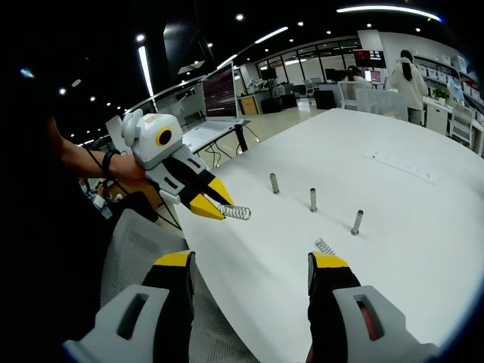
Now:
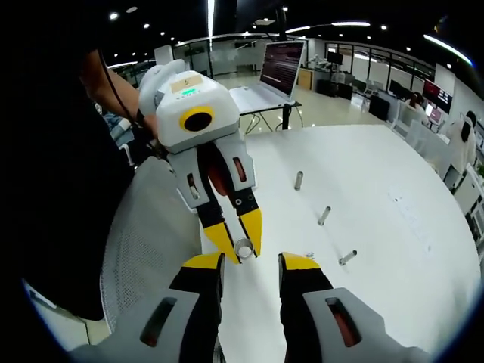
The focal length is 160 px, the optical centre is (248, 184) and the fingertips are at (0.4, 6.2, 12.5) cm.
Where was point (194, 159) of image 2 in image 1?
[164, 169]
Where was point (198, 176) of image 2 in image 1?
[171, 176]
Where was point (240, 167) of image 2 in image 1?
[194, 162]
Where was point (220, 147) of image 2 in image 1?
[177, 156]
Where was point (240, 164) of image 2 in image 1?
[193, 161]
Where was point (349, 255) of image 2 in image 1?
[357, 220]
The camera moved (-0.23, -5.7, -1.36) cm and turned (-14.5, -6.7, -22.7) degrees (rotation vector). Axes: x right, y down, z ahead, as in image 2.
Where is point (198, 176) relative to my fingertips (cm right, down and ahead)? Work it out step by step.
In image 1: (171, 176)
Lens distortion: small
With the camera's turn undone = (171, 176) rotated by (14.5, 6.7, 22.7) degrees = (205, 110)
Shift in y = 110 − 176 = -66 px
Pixels from centre = 110 − 184 = -74 px
Depth = (focal length × move down − pixels from centre × move ahead) / shift = (160 × (-5.7) − (-74) × (-1.36)) / (-66) = (-912 − 100.64) / (-66) = -1012.64 / (-66) = 15.3 cm
Right of the camera = (x − centre x) × depth / focal length = (198 − 248) × 15.3 / 160 = -4.8 cm
Down from the camera = (y − centre y) × depth / focal length = (176 − 184) × 15.3 / 160 = -0.8 cm
Offset = (right, down, depth) − fingertips = (-4.8, -0.8, 15.3) − (0.4, 6.2, 12.5) = (-5.2, -7.0, 2.8) cm
Would the fingertips close on that exact spot? no
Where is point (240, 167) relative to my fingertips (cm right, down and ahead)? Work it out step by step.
In image 1: (194, 162)
Lens distortion: small
With the camera's turn undone = (194, 162) rotated by (14.5, 6.7, 22.7) degrees = (232, 103)
Shift in y = 103 − 167 = -64 px
Pixels from centre = 103 − 184 = -81 px
Depth = (focal length × move down − pixels from centre × move ahead) / shift = (160 × (-5.7) − (-81) × (-1.36)) / (-64) = (-912 − 110.16) / (-64) = -1022.16 / (-64) = 16.0 cm
Right of the camera = (x − centre x) × depth / focal length = (240 − 248) × 16.0 / 160 = -0.8 cm
Down from the camera = (y − centre y) × depth / focal length = (167 − 184) × 16.0 / 160 = -1.7 cm
Offset = (right, down, depth) − fingertips = (-0.8, -1.7, 16.0) − (0.4, 6.2, 12.5) = (-1.2, -7.9, 3.5) cm
Would the fingertips close on that exact spot? no
